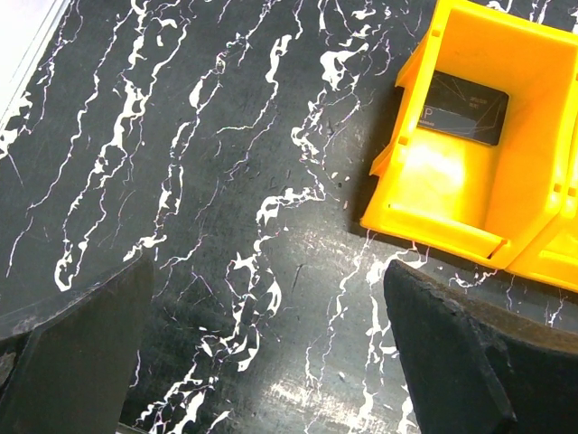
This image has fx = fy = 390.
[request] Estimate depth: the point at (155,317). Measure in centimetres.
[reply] Approximately 32.0 centimetres.
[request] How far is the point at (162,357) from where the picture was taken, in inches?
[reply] Approximately 12.4 inches.
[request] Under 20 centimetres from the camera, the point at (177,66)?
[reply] No.
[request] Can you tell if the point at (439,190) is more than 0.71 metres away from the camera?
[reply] No.
